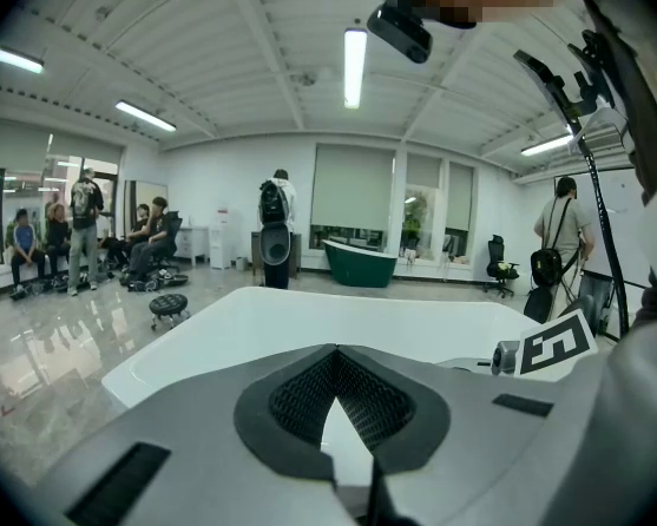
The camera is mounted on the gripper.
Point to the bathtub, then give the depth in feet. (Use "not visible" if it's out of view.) [225, 324], 2.0 ft
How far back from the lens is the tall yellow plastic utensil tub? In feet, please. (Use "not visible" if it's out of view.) not visible
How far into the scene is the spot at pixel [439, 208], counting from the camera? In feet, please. Around 10.6 ft
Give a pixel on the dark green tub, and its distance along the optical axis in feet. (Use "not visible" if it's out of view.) [362, 262], 9.0 ft
